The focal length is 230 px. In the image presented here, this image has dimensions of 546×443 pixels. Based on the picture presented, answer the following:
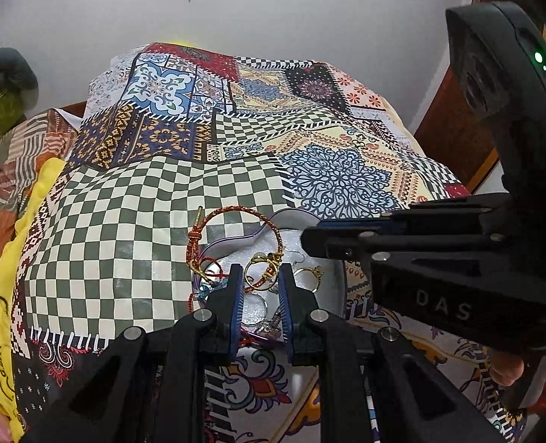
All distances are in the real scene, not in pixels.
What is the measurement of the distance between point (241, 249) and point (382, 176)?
0.608 ft

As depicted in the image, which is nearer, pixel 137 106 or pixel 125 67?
pixel 137 106

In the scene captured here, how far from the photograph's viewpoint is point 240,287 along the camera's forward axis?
4.07 inches

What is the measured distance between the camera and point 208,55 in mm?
497

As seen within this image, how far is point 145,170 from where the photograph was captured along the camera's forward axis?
0.647ft

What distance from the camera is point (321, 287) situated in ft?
0.48

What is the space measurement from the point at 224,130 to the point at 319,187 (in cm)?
19.4

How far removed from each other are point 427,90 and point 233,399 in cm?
237.9

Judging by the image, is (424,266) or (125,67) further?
(125,67)

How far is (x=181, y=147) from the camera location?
253 millimetres

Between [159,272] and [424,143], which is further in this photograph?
[424,143]

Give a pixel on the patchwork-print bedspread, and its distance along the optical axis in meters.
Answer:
(149,226), 0.163 meters

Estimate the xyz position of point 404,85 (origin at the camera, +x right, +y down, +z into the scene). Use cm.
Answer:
(109.9, -109.7, 142.8)

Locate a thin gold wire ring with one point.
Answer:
[260,276]

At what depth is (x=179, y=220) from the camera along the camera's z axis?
0.572ft

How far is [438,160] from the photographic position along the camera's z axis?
156.0 cm

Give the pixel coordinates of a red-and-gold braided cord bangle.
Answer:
(236,221)

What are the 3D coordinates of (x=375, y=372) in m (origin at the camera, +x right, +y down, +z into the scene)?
(0.035, 0.052, 0.061)

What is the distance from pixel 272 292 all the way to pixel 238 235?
5.5 centimetres

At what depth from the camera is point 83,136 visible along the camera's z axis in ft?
0.87
